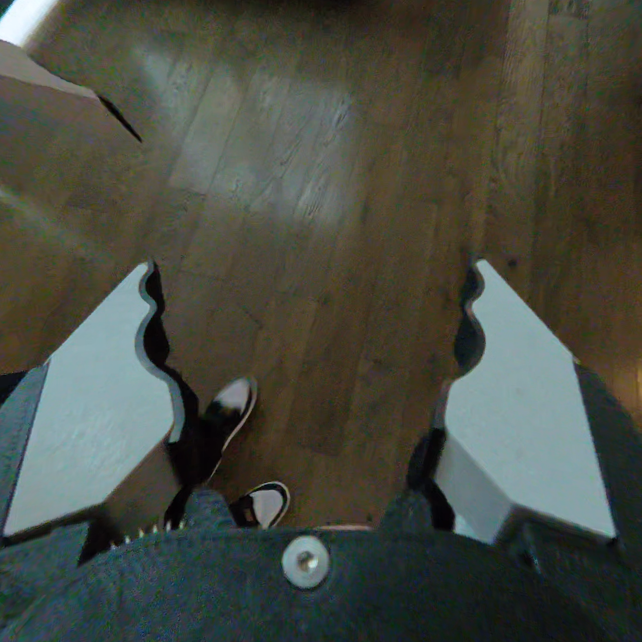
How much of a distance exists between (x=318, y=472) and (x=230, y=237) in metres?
0.816

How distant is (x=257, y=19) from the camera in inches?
63.82

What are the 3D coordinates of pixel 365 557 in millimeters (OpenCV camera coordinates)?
(5, 30, 53)

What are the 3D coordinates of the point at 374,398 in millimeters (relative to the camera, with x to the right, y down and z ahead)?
(161, 227, 1231)

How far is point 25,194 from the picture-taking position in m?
1.401

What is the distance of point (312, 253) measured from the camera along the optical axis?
134.7 centimetres

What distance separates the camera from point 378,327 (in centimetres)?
128.5

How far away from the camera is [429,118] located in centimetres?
148.9

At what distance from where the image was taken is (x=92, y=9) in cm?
164.2

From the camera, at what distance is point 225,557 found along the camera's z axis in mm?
52

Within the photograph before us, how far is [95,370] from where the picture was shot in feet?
0.268

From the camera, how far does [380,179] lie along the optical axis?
4.661 feet

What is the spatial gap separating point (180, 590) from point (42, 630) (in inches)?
0.59

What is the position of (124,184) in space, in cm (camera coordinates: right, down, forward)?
(-73.8, -52.1, 141.3)

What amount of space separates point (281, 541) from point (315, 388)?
3.927ft
